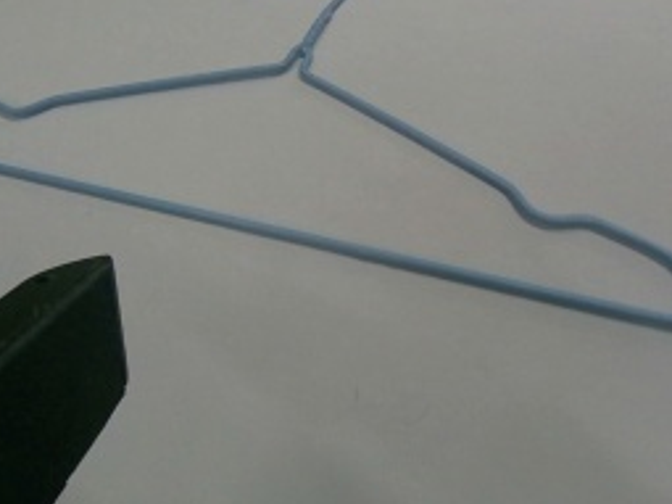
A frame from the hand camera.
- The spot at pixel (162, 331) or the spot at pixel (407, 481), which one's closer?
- The spot at pixel (407, 481).
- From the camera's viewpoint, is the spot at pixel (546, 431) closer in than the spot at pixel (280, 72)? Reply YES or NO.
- YES.
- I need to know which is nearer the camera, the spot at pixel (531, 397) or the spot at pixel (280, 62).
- The spot at pixel (531, 397).
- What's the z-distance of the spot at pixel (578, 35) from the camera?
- Approx. 0.306m.
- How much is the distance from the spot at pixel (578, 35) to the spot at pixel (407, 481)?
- Approx. 0.250m.
